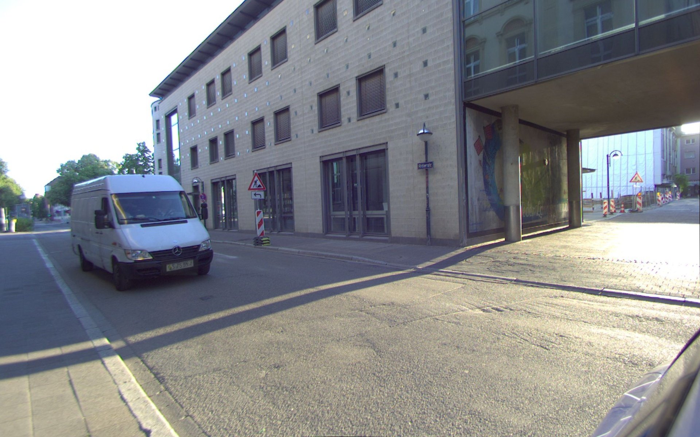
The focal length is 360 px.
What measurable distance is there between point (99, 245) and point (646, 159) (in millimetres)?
85142

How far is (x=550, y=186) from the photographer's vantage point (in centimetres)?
1542

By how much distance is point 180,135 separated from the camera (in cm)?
2833

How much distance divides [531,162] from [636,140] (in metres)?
72.3

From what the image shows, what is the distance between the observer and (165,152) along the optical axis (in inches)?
1234

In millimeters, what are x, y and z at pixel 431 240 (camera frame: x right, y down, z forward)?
(2691, 782, 11351)

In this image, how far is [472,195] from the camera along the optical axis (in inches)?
433

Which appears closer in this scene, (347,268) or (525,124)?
(347,268)

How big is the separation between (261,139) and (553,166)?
46.3 ft

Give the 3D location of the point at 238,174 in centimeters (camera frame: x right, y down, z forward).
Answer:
(-632, -229, 2134)

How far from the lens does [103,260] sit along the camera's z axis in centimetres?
831

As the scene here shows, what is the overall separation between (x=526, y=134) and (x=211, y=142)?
756 inches

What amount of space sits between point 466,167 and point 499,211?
247 centimetres

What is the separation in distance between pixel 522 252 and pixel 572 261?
51.0 inches

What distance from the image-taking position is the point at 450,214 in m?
11.0

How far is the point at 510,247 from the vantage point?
9936mm

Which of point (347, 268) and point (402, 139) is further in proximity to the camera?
point (402, 139)

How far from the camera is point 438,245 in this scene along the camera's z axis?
11.1m

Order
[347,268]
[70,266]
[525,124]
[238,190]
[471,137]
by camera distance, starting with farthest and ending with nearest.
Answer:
[238,190] > [525,124] > [70,266] > [471,137] > [347,268]

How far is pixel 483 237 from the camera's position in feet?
37.3

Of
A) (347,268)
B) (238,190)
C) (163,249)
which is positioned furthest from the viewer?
(238,190)

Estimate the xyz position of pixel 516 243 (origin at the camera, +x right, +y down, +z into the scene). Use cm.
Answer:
(498, 83, 1052)

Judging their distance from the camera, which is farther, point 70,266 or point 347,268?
point 70,266
